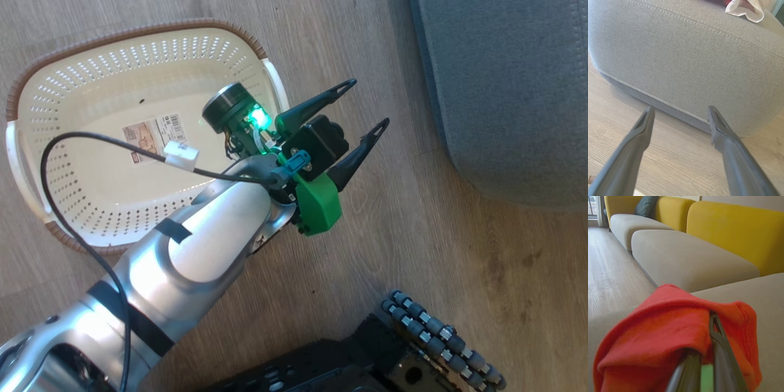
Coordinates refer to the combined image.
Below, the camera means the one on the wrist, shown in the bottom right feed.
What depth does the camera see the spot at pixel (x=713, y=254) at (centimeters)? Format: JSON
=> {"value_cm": 81.4}
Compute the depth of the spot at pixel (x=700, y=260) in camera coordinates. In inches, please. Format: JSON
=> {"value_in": 28.4}
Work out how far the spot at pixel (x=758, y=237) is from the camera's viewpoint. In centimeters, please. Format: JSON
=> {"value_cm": 79.4}
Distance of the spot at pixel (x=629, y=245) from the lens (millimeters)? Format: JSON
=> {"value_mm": 1493}
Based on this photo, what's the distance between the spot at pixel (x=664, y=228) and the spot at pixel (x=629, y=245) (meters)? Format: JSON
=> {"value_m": 0.411}
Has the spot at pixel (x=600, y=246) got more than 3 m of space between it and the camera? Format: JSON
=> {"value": false}
